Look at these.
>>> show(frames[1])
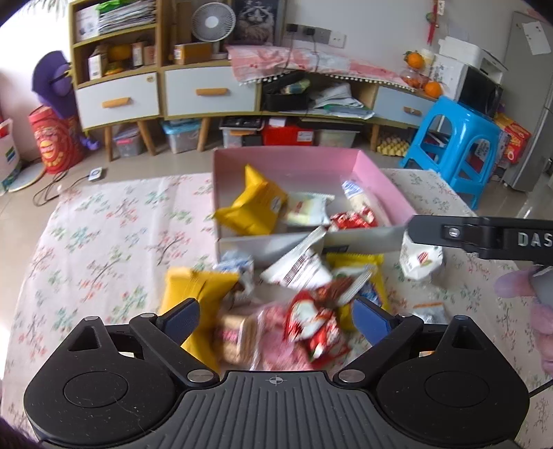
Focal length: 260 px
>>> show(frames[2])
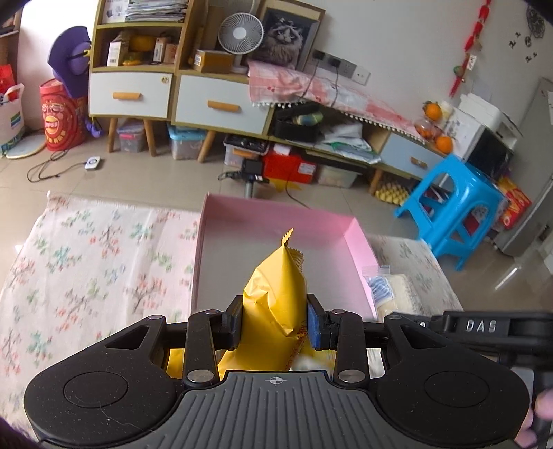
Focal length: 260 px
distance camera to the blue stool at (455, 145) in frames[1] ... 33.4 inches
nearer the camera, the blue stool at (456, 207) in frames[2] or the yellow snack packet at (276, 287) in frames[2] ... The yellow snack packet
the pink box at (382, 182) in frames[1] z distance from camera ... 14.5 inches
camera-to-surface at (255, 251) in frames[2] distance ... 14.5 inches
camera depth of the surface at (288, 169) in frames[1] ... 16.3 inches
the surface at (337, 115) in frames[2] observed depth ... 40.7 inches
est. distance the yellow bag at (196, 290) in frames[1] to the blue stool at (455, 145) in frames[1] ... 44.5 inches
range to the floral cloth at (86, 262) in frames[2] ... 10.7 inches
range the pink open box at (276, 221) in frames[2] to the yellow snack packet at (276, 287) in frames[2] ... 11.0 inches
